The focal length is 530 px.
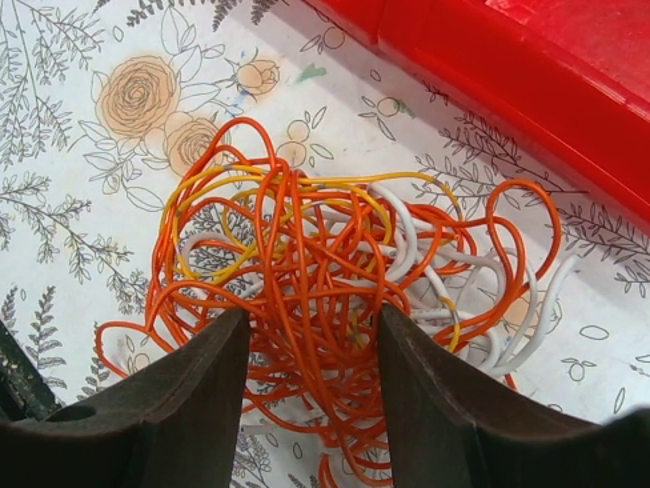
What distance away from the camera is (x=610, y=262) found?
0.173 metres

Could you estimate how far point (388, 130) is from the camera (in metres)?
0.200

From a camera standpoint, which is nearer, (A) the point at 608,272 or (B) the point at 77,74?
(A) the point at 608,272

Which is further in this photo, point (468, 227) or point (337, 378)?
point (468, 227)

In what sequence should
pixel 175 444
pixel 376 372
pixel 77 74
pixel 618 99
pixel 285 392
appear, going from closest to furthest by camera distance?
pixel 175 444 < pixel 618 99 < pixel 376 372 < pixel 285 392 < pixel 77 74

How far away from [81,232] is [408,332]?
0.166 meters

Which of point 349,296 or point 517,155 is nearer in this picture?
point 349,296

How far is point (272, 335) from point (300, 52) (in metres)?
0.123

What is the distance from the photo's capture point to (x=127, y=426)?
6.4cm

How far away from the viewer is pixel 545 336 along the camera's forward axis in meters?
0.173

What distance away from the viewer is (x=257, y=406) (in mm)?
187

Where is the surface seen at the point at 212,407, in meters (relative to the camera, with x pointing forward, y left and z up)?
(0.097, 0.021, -0.031)

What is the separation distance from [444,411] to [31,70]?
0.857 ft

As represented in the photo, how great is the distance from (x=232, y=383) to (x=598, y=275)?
12.6 centimetres

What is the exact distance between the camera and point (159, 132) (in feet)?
0.741

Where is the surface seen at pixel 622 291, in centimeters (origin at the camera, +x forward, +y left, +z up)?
(17.0, -9.7, -1.5)

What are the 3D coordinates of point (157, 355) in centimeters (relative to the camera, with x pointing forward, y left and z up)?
(20.6, 6.6, -4.4)

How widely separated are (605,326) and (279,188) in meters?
0.114

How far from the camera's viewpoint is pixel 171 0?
0.781 ft

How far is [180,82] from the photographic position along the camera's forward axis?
0.228 m

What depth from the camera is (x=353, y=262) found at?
157 millimetres

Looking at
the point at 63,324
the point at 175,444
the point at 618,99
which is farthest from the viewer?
the point at 63,324

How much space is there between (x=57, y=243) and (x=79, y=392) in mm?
66
